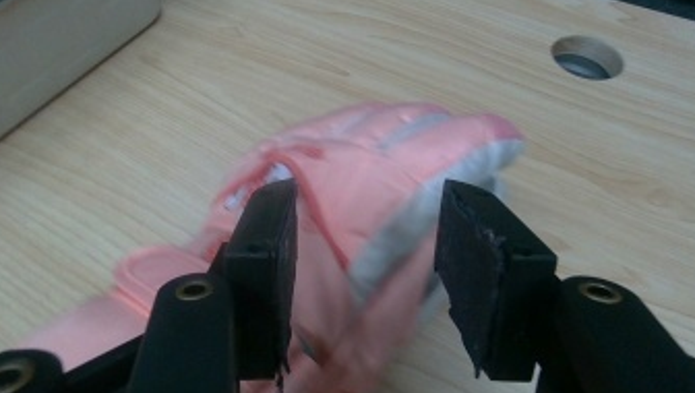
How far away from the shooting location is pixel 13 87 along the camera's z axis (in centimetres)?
26.2

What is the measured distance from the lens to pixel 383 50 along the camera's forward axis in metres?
0.33

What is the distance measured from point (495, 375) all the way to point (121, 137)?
0.27 meters

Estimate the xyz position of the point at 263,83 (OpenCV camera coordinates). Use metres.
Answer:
(-0.058, -0.078, 0.308)

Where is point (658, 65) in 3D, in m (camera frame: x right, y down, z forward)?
(0.222, -0.094, 0.332)

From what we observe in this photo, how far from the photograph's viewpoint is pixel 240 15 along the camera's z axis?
0.35 m

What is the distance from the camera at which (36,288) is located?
0.22m

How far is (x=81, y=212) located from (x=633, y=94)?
1.178 feet

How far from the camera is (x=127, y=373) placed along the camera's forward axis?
0.214 feet

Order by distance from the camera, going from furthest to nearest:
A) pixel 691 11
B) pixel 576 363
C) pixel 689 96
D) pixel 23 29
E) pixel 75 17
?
pixel 691 11 → pixel 689 96 → pixel 75 17 → pixel 23 29 → pixel 576 363

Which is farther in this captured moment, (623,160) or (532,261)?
(623,160)

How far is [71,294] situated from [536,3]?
0.39 metres

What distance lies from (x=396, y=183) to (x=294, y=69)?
198 millimetres

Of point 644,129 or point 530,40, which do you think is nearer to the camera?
point 644,129

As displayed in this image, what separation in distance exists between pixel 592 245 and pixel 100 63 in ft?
1.12

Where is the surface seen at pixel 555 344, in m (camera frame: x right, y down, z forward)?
(0.033, 0.023, 0.072)

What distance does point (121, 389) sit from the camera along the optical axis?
64 mm

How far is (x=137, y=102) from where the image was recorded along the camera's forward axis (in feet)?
0.97

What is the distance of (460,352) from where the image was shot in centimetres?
21.0

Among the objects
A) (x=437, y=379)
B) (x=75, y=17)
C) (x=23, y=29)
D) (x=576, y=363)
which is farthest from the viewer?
(x=75, y=17)

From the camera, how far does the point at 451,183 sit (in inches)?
4.34

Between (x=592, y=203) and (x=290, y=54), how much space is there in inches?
8.67

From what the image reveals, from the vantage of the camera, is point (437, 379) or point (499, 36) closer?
point (437, 379)
